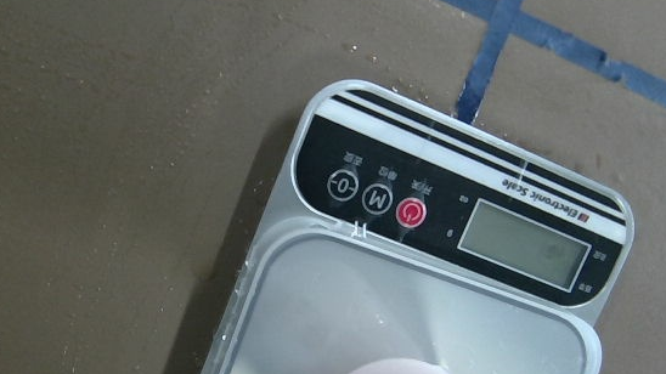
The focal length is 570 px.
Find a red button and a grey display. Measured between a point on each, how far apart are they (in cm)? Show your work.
Red button: at (412, 211), depth ~ 21.9 cm
Grey display: at (523, 245), depth ~ 22.7 cm
Offset in the image plane ~ 4.8 cm
Depth offset = 22.7 - 21.9 = 0.8 cm
Distance = sqrt(offset in the image plane**2 + depth offset**2) = sqrt(4.8**2 + 0.8**2) = 4.9 cm
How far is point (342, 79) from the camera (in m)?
0.23
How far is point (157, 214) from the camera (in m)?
0.23
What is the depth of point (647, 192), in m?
0.25
